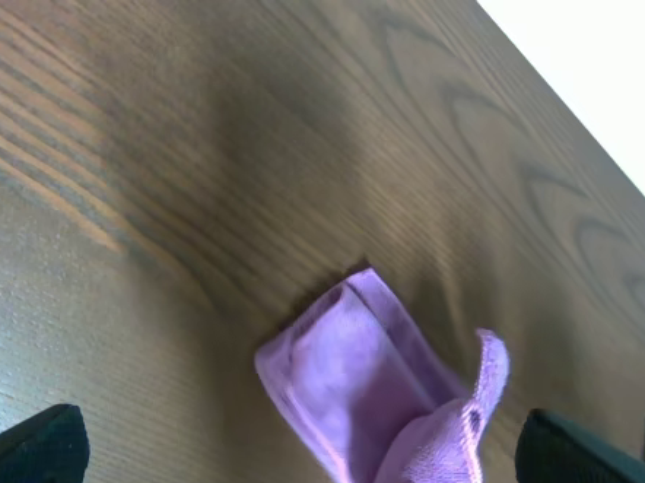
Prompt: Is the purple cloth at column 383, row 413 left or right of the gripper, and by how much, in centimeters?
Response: right: 6.0 cm

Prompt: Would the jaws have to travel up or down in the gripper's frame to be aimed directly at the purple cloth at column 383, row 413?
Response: down

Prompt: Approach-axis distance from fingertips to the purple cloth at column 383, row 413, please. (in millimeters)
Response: roughly 178 mm

